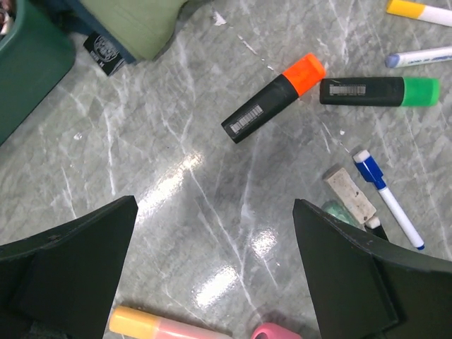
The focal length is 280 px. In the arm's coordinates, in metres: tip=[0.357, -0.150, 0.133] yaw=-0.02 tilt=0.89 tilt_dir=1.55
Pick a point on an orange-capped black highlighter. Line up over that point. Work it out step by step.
Orange-capped black highlighter: at (272, 106)
Going straight down, the gripper lands at: (219, 190)
Error right in the image ≈ 0.047 m
Error up in the image ≈ 0.078 m
Image right, in the arm's axes = (cos(yaw), sin(yaw)) = (cos(-0.02), sin(-0.02)) = (1.000, -0.020)
Image up, in the arm's axes = (-sin(yaw), cos(yaw)) = (0.020, 1.000)
Move = error right * image right + error up * image up = 0.047 * (1.000, -0.020) + 0.078 * (0.020, 1.000) = (0.049, 0.077) m
Target = tip + move = (0.357, -0.150) + (0.049, 0.077) = (0.406, -0.073) m
Length of the move = sqrt(0.049^2 + 0.077^2) = 0.091 m
Already lined up (within 0.02 m)? 0.091 >= 0.02, so no
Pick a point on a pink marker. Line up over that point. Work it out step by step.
Pink marker: at (155, 326)
Going straight down, the gripper lands at: (219, 190)
Error right in the image ≈ -0.058 m
Error up in the image ≈ -0.128 m
Image right, in the arm's axes = (cos(yaw), sin(yaw)) = (cos(-0.02), sin(-0.02)) = (1.000, -0.020)
Image up, in the arm's axes = (-sin(yaw), cos(yaw)) = (0.020, 1.000)
Move = error right * image right + error up * image up = -0.058 * (1.000, -0.020) + (-0.128) * (0.020, 1.000) = (-0.061, -0.127) m
Target = tip + move = (0.357, -0.150) + (-0.061, -0.127) = (0.296, -0.277) m
Length of the move = sqrt((-0.061)^2 + (-0.127)^2) = 0.141 m
Already lined up (within 0.02 m)? 0.141 >= 0.02, so no
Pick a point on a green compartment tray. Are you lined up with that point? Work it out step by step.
Green compartment tray: at (28, 63)
Going straight down, the gripper lands at: (219, 190)
Error right in the image ≈ -0.148 m
Error up in the image ≈ 0.100 m
Image right, in the arm's axes = (cos(yaw), sin(yaw)) = (cos(-0.02), sin(-0.02)) = (1.000, -0.020)
Image up, in the arm's axes = (-sin(yaw), cos(yaw)) = (0.020, 1.000)
Move = error right * image right + error up * image up = -0.148 * (1.000, -0.020) + 0.100 * (0.020, 1.000) = (-0.146, 0.103) m
Target = tip + move = (0.357, -0.150) + (-0.146, 0.103) = (0.211, -0.047) m
Length of the move = sqrt((-0.146)^2 + 0.103^2) = 0.179 m
Lined up (within 0.02 m)? 0.179 >= 0.02, so no
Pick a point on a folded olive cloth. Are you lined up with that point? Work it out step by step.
Folded olive cloth: at (134, 21)
Going straight down, the gripper lands at: (219, 190)
Error right in the image ≈ -0.077 m
Error up in the image ≈ 0.151 m
Image right, in the arm's axes = (cos(yaw), sin(yaw)) = (cos(-0.02), sin(-0.02)) = (1.000, -0.020)
Image up, in the arm's axes = (-sin(yaw), cos(yaw)) = (0.020, 1.000)
Move = error right * image right + error up * image up = -0.077 * (1.000, -0.020) + 0.151 * (0.020, 1.000) = (-0.074, 0.153) m
Target = tip + move = (0.357, -0.150) + (-0.074, 0.153) = (0.283, 0.003) m
Length of the move = sqrt((-0.074)^2 + 0.153^2) = 0.170 m
Lined up (within 0.02 m)? 0.170 >= 0.02, so no
